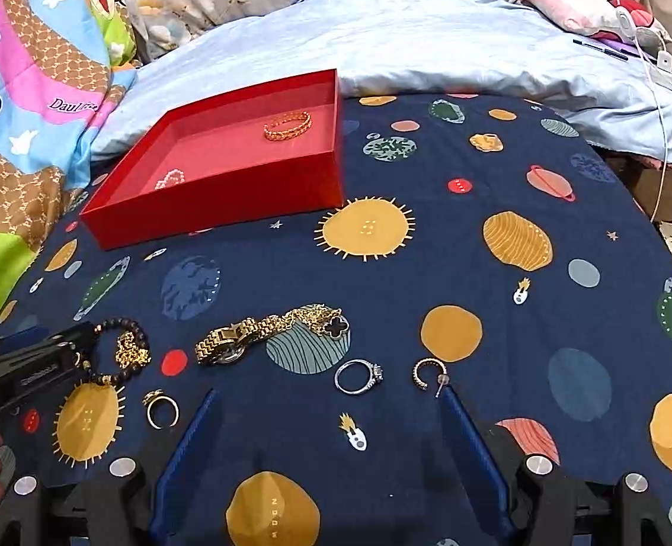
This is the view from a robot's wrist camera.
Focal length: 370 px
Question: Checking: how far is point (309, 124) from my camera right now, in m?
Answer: 0.399 m

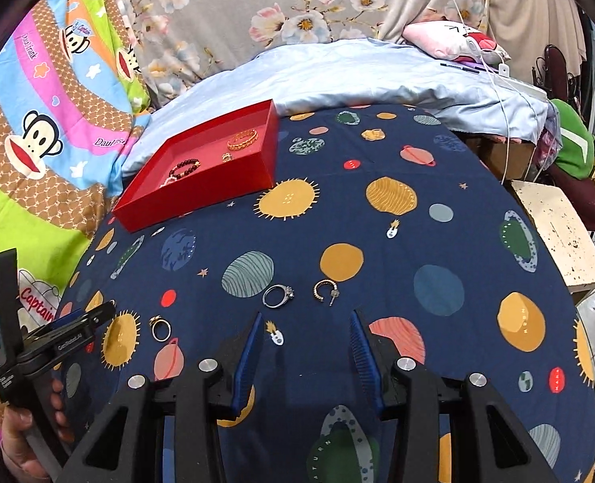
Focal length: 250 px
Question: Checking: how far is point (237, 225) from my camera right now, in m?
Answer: 0.256 m

